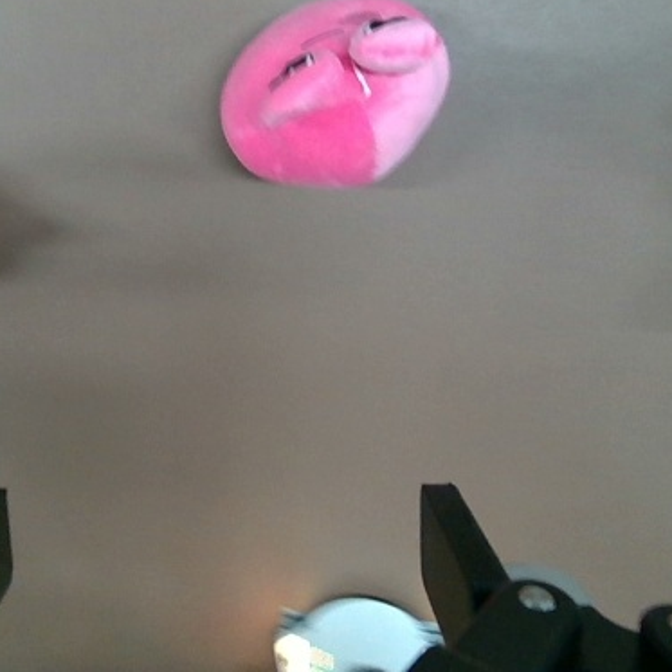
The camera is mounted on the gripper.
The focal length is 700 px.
- left/right distance from the fingertips to the pink toy near (x=332, y=96)
- right: 6.4cm
- Tool tip moves 79cm along its heading. Still short of the pink toy near (x=332, y=96) afterwards?
- no
- Looking at the wrist feed, should the fingers be moved up or down to point at the pink toy near (x=332, y=96)?
- up
